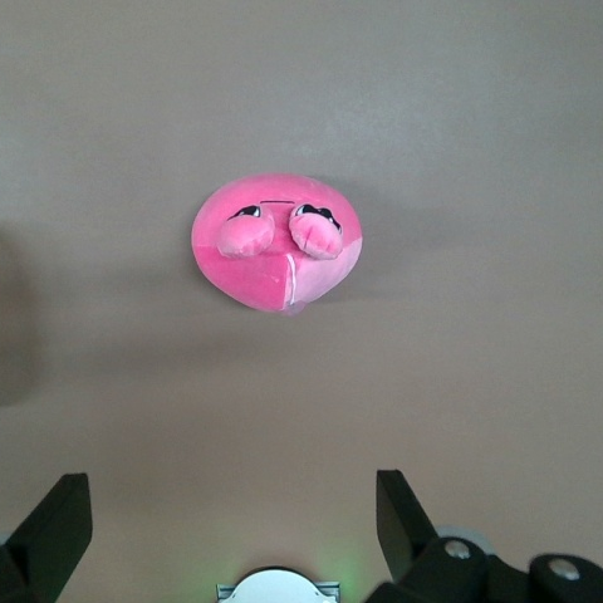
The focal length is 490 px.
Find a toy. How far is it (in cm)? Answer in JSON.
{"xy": [278, 238], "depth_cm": 46.2}
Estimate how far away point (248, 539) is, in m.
0.715
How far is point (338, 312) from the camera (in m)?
0.631
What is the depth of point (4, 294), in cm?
64.6
